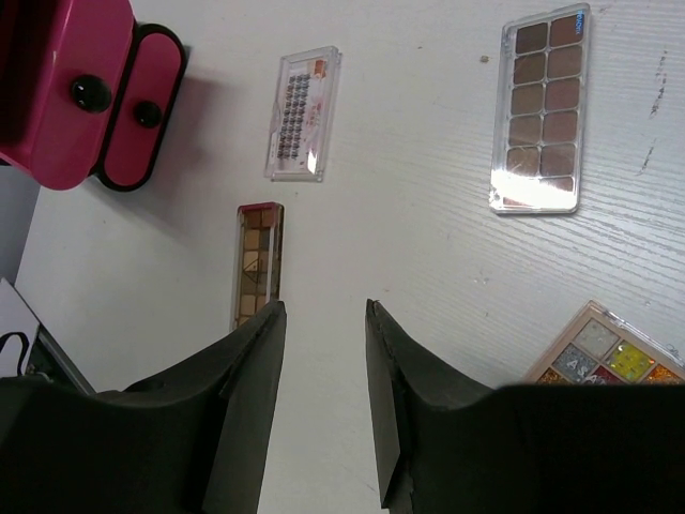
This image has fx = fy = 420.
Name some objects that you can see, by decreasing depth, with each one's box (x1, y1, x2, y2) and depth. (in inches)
brown eyeshadow palette: [234, 202, 285, 328], 15.8 in
glitter eyeshadow palette: [265, 47, 341, 182], 15.3 in
pink storage box: [0, 0, 187, 191], 14.0 in
glitter eyeshadow palette: [490, 4, 591, 214], 10.6 in
brown eyeshadow palette: [524, 302, 685, 384], 9.5 in

